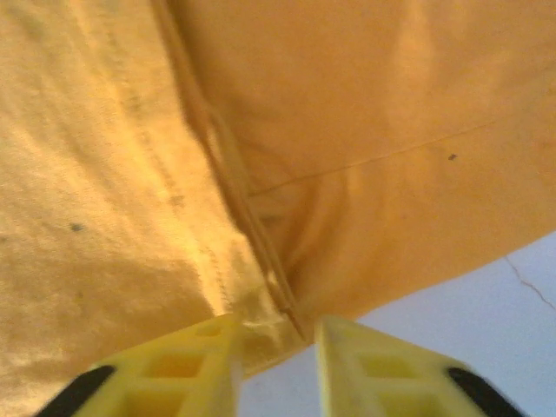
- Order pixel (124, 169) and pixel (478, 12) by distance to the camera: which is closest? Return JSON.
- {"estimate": "pixel (124, 169)"}
